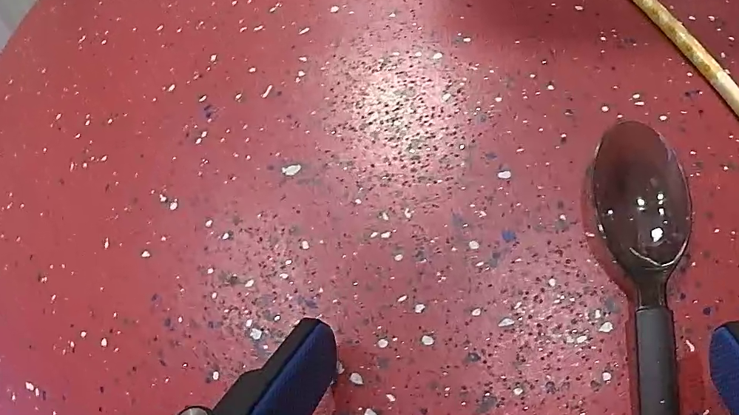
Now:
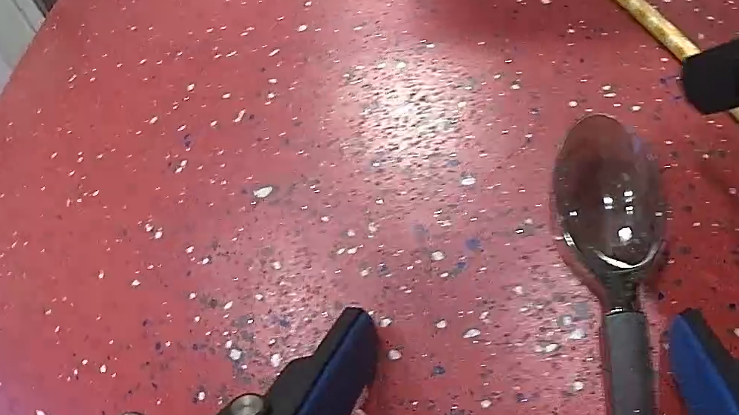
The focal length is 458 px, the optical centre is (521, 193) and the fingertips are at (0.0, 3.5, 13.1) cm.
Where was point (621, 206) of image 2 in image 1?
[654, 208]
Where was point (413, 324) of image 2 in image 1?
[448, 311]
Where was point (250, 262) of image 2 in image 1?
[275, 240]
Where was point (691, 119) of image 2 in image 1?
[713, 132]
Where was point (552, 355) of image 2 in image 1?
[582, 346]
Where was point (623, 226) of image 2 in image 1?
[655, 227]
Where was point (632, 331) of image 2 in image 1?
[660, 326]
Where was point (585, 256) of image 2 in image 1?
[617, 254]
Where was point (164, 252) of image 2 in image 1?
[179, 224]
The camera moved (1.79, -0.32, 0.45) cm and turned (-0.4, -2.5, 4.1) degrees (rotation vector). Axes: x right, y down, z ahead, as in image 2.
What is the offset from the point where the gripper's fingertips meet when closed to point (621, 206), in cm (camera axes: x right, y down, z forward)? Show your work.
Same point in image 1: (654, 208)
Lens distortion: small
Corrected for the turn = (654, 208) rotated by (0.4, 2.5, -4.1) degrees = (677, 195)
Shift in x = 677 − 621 = 56 px
Pixels from centre = 677 − 521 = 156 px
Depth = (focal length × move right − pixels from centre × move ahead) ÷ shift = (458 × 1.79 − 156 × 0.45) ÷ 56 = (819.82 − 70.2) ÷ 56 = 749.62 ÷ 56 = 13.4 cm
Right of the camera = (x − centre x) × depth ÷ focal length = (621 − 521) × 13.4 ÷ 458 = 2.9 cm
Down from the camera = (y − centre y) × depth ÷ focal length = (206 − 193) × 13.4 ÷ 458 = 0.4 cm
From the fingertips = (right, down, depth) − fingertips = (2.9, 0.4, 13.4) − (0.0, 3.5, 13.1) = (2.9, -3.1, 0.3) cm
Between the fingers? no
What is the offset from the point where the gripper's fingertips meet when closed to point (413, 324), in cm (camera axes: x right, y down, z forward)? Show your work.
Same point in image 1: (448, 311)
Lens distortion: small
Corrected for the turn = (448, 311) rotated by (0.4, 2.5, -4.1) degrees = (477, 311)
Shift in x = 477 − 413 = 64 px
Pixels from centre = 477 − 521 = -44 px
Depth = (focal length × move right − pixels from centre × move ahead) ÷ shift = (458 × 1.79 − (-44) × 0.45) ÷ 64 = (819.82 − (-19.8)) ÷ 64 = 839.62 ÷ 64 = 13.1 cm
Right of the camera ≈ -3.2 cm
Down from the camera ≈ 3.9 cm
From the fingertips = (right, down, depth) − fingertips = (-3.2, 3.9, 13.1) − (0.0, 3.5, 13.1) = (-3.2, 0.4, 0.0) cm
Between the fingers? maybe
